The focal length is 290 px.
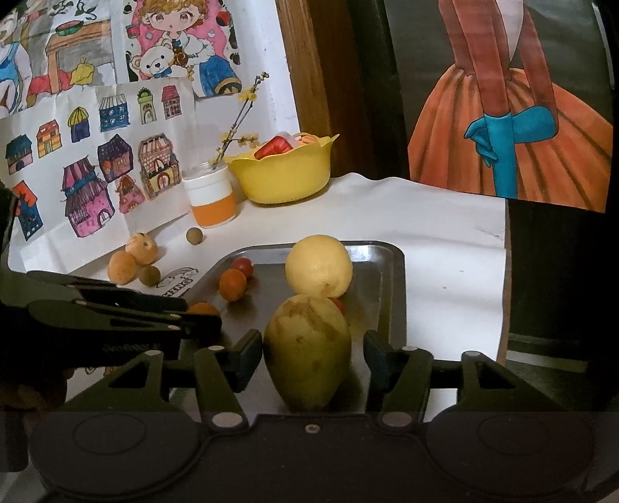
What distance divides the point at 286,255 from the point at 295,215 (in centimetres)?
15.2

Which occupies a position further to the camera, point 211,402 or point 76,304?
point 76,304

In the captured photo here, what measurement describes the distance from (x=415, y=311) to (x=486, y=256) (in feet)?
0.346

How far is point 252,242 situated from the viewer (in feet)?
1.292

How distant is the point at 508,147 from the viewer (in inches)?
21.74

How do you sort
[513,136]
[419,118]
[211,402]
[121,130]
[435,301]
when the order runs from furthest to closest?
[419,118] > [513,136] > [121,130] > [435,301] > [211,402]

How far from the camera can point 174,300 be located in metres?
0.214

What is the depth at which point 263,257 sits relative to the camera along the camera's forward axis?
0.329m

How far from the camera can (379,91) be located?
2.143ft

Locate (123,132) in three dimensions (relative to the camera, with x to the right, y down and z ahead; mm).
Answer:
(-293, -208, 342)

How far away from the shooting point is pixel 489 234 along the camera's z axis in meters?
0.303

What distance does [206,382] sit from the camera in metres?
0.071

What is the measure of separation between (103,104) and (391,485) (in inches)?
19.99

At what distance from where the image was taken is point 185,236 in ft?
1.527

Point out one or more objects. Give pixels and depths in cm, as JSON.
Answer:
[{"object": "mottled green-yellow pear", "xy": [307, 352], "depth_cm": 12.7}, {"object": "pale lemon", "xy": [318, 265], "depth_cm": 21.9}]

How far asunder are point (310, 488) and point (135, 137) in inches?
19.44

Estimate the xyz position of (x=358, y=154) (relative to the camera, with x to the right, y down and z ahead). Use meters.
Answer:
(0.114, -0.282, 0.680)

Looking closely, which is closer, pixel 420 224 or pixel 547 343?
pixel 420 224
